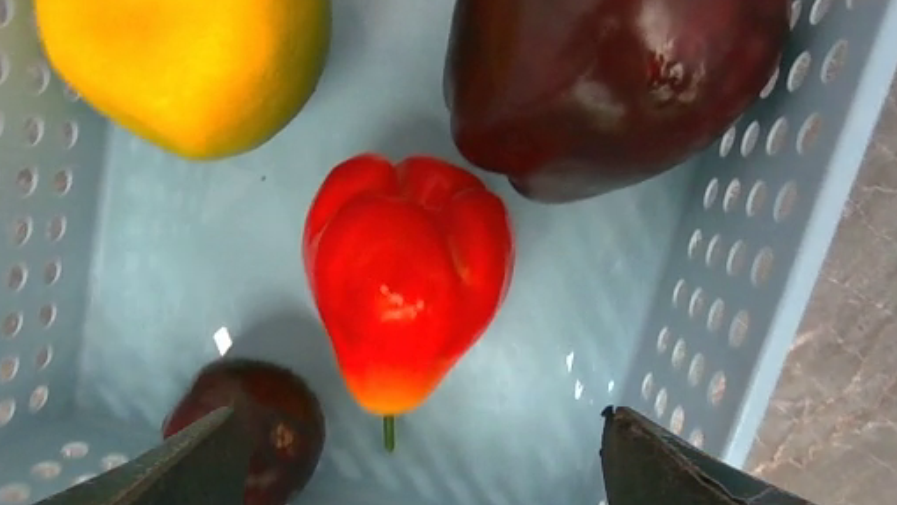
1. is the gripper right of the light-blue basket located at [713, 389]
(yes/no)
No.
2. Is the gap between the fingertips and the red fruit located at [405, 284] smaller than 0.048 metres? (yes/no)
Yes.
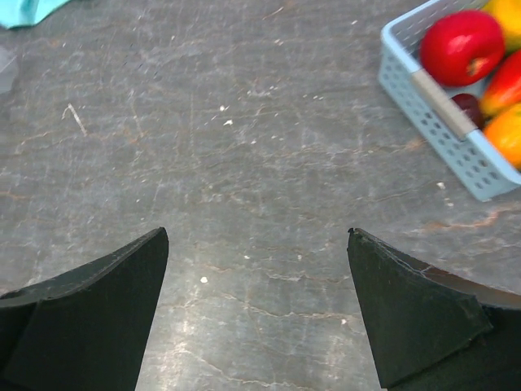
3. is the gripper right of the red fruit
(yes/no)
No.
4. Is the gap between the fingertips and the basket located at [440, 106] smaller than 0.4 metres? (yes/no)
Yes.
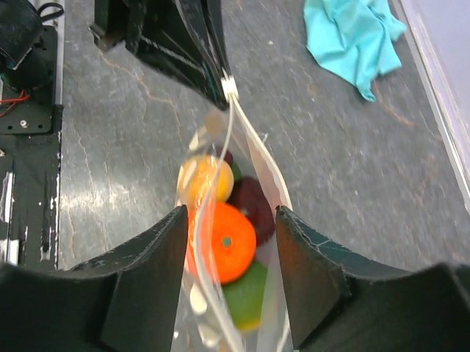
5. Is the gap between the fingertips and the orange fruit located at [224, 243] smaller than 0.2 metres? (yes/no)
Yes.
